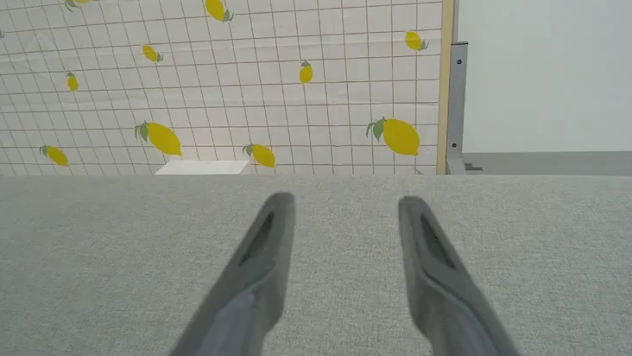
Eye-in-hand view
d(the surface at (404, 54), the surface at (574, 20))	15.4 inches
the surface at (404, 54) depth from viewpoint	33.9 inches
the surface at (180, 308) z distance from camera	11.8 inches
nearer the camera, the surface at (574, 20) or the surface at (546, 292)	the surface at (546, 292)
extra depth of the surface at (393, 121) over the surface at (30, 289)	23.5 inches
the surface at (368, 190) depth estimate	17.0 inches
